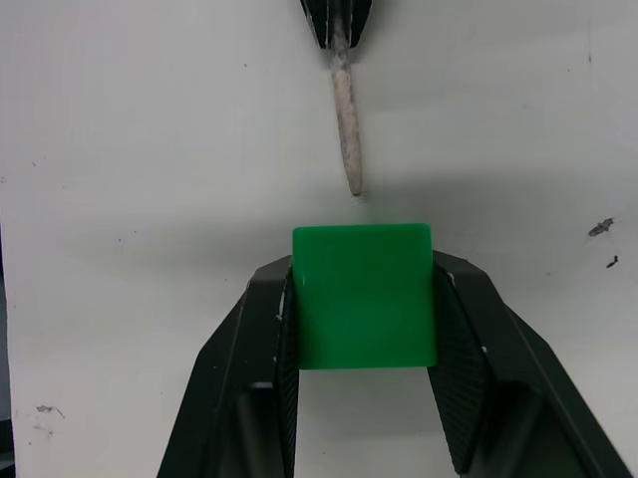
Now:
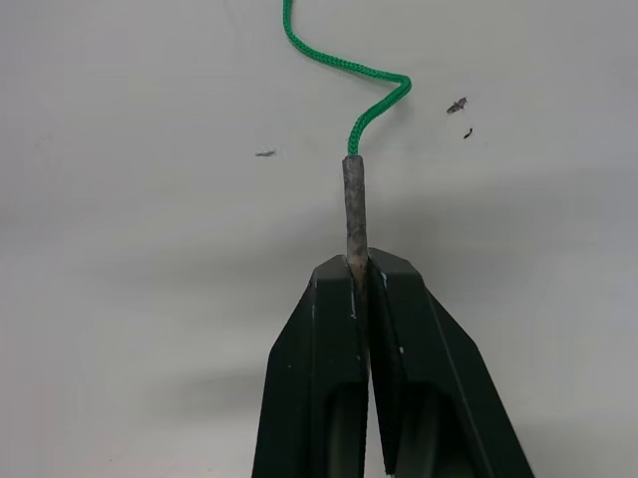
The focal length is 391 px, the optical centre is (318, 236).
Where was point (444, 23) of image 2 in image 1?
[590, 122]
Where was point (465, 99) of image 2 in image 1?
[611, 219]
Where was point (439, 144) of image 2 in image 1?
[574, 271]
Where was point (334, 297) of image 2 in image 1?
on the gripper
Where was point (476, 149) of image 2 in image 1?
[617, 280]
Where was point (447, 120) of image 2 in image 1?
[587, 243]
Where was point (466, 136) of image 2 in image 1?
[609, 265]
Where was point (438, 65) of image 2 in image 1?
[580, 174]
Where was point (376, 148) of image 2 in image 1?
[501, 271]
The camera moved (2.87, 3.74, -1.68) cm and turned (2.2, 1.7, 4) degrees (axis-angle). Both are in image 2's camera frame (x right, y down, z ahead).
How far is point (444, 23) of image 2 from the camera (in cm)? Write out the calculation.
Same point in image 1: (590, 122)
Lens distortion: small
Corrected for the turn = (590, 122) rotated by (-2.2, -1.7, -4) degrees = (562, 122)
Shift in x = 562 - 444 = 118 px
Pixels from centre = 562 - 318 = 244 px
Depth = (focal length × move right - pixels from centre × move ahead) / shift = (391 × 2.87 - 244 × (-1.68)) / 118 = (1122.17 - (-409.92)) / 118 = 1532.09 / 118 = 13.0 cm
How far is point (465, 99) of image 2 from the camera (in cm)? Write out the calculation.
Same point in image 1: (611, 219)
Lens distortion: small
Corrected for the turn = (611, 219) rotated by (-2.2, -1.7, -4) degrees = (591, 215)
Shift in x = 591 - 465 = 126 px
Pixels from centre = 591 - 318 = 273 px
Depth = (focal length × move right - pixels from centre × move ahead) / shift = (391 × 2.87 - 273 × (-1.68)) / 126 = (1122.17 - (-458.64)) / 126 = 1580.81 / 126 = 12.5 cm
